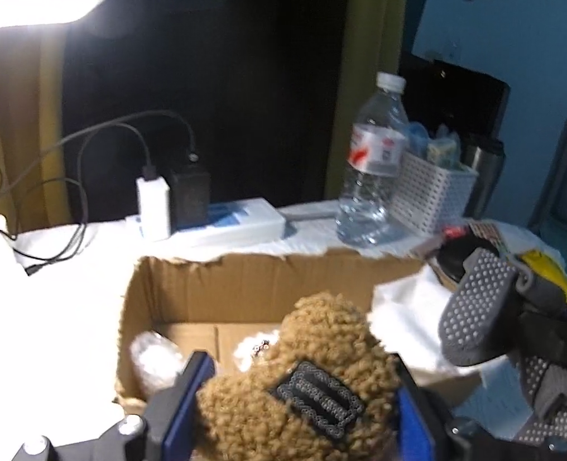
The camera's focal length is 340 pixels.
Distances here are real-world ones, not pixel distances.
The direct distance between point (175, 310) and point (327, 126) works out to 34 inches.
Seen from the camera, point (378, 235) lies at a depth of 18 inches.
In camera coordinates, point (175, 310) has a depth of 11 inches.
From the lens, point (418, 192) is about 19 inches away.
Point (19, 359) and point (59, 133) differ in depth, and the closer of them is point (19, 359).
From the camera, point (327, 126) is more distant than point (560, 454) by 38 inches.
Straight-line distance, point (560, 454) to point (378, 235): 16 inches.
